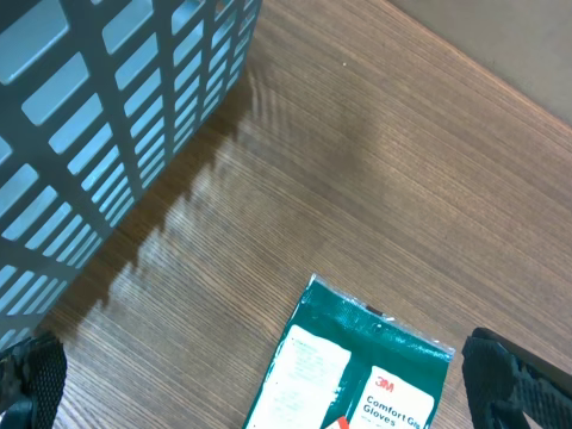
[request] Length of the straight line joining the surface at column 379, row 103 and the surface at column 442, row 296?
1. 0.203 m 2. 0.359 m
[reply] 1. 0.203 m
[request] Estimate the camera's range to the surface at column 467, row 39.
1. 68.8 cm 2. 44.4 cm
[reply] 2. 44.4 cm
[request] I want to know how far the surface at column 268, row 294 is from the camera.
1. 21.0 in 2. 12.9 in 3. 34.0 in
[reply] 2. 12.9 in
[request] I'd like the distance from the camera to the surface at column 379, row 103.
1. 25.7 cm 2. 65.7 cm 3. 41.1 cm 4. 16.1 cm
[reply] 3. 41.1 cm
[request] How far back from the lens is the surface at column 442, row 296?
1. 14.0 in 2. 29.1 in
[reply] 1. 14.0 in
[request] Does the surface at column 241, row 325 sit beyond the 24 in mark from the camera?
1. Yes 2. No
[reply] 2. No
